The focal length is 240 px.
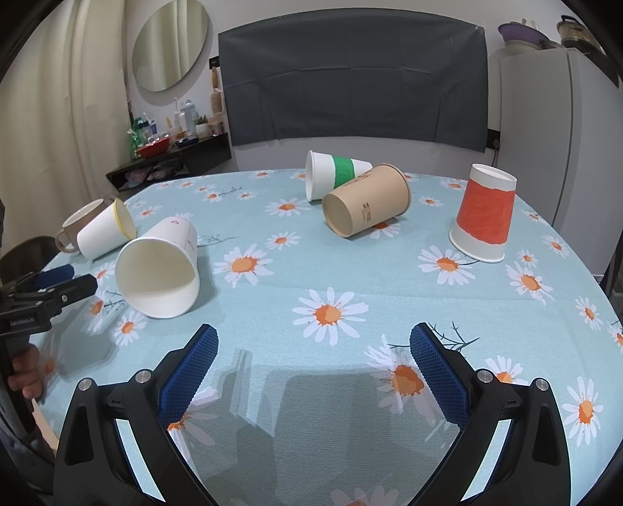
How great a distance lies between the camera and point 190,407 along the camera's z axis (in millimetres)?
114

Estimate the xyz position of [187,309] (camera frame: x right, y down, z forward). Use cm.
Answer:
(-10.4, 4.2, 18.0)

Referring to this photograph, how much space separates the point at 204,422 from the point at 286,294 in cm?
11.9

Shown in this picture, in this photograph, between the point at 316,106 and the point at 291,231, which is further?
the point at 316,106

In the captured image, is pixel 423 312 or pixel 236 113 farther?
pixel 236 113

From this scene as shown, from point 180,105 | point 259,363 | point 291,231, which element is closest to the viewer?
point 259,363

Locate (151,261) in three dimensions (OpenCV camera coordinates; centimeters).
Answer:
(-13.3, 0.2, 16.8)

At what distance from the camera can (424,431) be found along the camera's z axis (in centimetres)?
9.6

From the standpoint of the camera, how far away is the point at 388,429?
10.1 cm

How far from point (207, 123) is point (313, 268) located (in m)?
1.115

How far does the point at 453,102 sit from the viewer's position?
2.245 feet

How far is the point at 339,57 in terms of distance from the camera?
693 mm

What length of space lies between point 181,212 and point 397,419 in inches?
16.30

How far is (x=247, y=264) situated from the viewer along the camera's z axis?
0.760 feet

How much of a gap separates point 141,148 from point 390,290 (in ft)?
3.833

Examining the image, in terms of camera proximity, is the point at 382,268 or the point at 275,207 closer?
the point at 382,268

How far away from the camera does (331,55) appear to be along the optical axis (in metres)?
0.695

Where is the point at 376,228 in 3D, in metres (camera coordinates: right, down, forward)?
(0.077, -0.036, 0.273)

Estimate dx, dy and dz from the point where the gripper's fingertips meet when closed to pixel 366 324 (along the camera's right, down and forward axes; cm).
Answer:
(3.8, 1.0, 3.5)

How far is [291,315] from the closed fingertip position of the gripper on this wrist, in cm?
5.0

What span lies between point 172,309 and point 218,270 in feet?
0.209

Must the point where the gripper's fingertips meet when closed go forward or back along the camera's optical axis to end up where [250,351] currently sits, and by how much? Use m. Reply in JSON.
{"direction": "forward", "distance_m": 0.022}

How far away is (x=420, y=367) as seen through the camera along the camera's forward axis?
0.095 meters

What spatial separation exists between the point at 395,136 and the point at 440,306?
0.896 meters

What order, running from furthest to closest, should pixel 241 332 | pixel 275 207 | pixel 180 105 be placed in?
pixel 180 105, pixel 275 207, pixel 241 332

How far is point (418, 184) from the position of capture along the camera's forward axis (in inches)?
15.88

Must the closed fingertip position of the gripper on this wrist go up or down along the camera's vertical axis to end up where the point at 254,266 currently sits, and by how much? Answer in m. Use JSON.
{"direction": "up", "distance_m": 0.029}
